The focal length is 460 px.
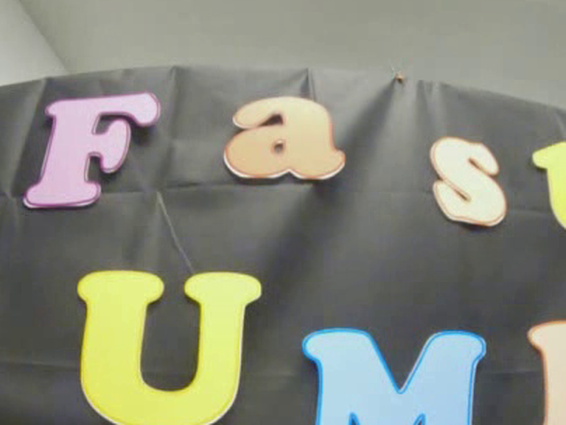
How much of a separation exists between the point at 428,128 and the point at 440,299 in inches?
18.20

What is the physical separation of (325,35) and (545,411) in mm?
2264

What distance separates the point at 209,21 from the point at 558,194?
2.062 meters

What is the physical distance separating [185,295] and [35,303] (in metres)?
0.302

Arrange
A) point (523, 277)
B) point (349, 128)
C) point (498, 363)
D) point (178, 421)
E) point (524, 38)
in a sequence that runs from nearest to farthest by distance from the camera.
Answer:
point (178, 421), point (498, 363), point (523, 277), point (349, 128), point (524, 38)

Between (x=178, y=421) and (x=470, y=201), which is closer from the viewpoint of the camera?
(x=178, y=421)

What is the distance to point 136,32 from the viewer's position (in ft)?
7.795

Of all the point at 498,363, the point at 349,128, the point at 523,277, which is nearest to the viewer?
the point at 498,363

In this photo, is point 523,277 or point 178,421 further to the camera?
point 523,277

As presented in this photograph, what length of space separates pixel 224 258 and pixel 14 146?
0.631 m

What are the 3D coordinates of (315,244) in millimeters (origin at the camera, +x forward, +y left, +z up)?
(859, -63, -68)

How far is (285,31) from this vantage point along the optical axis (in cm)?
234.1

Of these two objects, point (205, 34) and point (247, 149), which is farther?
point (205, 34)

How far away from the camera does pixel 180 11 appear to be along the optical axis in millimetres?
2251

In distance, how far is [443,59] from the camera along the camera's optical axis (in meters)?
2.317

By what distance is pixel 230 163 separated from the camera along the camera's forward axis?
93.7 cm

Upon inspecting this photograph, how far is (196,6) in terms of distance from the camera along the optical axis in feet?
7.278

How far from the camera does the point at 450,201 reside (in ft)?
3.012

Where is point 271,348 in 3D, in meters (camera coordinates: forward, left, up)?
(0.754, 0.019, -0.270)

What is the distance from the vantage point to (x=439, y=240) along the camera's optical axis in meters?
0.875

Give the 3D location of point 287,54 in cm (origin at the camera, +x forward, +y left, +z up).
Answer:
(247.0, -5.0, 105.8)

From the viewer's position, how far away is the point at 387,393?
0.722 meters

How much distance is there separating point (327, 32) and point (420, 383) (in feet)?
7.153
